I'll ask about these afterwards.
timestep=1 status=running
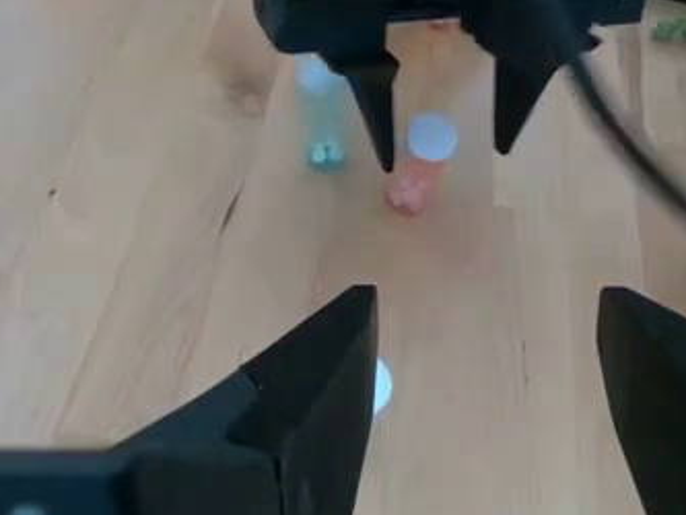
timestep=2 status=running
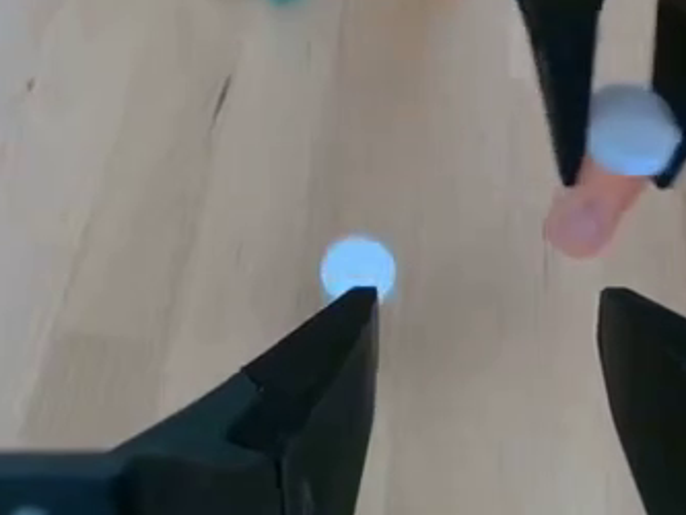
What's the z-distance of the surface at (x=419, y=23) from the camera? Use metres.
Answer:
0.358m
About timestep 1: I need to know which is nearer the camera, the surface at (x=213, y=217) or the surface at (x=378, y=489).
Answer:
the surface at (x=378, y=489)
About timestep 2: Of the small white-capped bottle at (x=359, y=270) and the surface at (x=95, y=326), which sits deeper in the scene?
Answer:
the surface at (x=95, y=326)
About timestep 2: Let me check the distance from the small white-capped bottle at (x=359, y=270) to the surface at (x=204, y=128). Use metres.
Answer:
0.132m
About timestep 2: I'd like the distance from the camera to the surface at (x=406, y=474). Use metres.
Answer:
0.274m
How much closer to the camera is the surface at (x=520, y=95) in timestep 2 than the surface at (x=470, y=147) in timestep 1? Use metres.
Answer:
0.063m
